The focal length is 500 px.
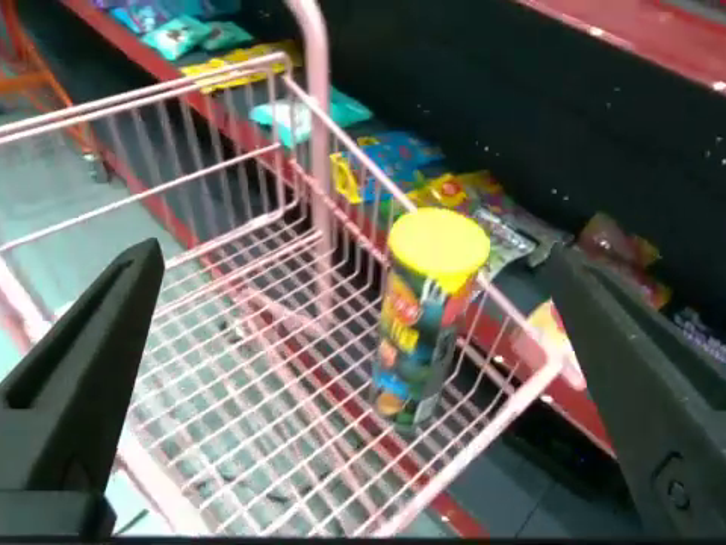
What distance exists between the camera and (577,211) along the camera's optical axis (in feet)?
2.802

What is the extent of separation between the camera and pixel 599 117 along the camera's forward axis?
76.1 cm

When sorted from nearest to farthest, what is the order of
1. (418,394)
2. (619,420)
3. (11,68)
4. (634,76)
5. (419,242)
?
1. (619,420)
2. (419,242)
3. (418,394)
4. (634,76)
5. (11,68)

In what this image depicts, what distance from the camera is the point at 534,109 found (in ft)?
2.681

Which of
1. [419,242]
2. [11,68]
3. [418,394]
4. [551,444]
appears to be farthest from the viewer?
[11,68]

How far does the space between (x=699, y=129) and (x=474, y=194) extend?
1.012 feet

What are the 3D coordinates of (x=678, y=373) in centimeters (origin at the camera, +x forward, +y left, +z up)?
(8.8, -5.3, -1.7)

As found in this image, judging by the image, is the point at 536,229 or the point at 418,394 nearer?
the point at 418,394

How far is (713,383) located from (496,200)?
0.810 meters

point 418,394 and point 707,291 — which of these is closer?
point 418,394

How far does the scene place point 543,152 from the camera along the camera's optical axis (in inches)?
33.15

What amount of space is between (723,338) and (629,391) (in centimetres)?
78.8

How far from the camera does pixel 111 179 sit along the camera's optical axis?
1485 mm

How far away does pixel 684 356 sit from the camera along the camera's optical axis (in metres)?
0.092

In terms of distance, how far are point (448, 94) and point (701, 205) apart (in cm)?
42.8

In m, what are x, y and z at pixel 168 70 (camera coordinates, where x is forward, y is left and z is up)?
(1.027, 0.417, 0.433)

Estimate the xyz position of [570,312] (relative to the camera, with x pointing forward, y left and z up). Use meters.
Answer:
(0.117, -0.047, -0.009)

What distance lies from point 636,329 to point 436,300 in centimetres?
24.6

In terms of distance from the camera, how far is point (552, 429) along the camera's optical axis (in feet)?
3.209

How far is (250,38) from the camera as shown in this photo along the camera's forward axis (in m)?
1.096

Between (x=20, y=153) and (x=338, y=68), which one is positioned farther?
(x=20, y=153)

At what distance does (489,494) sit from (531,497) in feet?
0.266

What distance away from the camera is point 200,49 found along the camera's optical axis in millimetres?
1064
